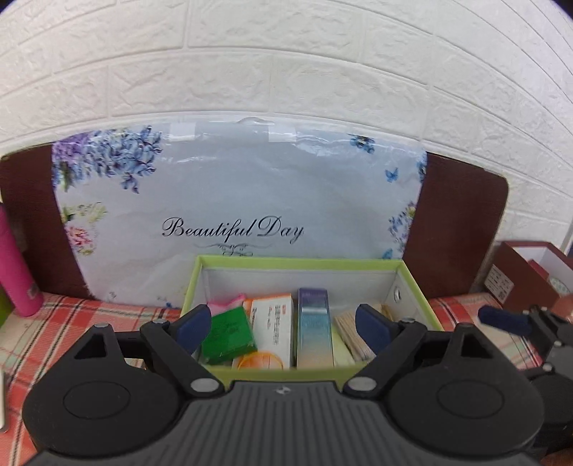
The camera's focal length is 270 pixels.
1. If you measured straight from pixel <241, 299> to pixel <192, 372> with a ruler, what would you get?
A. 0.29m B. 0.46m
A.
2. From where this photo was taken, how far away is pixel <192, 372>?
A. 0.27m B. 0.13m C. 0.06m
C.
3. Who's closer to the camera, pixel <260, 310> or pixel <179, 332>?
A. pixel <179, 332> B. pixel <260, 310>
A.
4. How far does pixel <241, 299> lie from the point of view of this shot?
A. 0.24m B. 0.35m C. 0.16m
B.
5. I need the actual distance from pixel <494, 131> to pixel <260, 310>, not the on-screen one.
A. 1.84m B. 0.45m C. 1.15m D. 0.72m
B.
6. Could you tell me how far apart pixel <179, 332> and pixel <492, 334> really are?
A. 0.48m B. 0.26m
A.
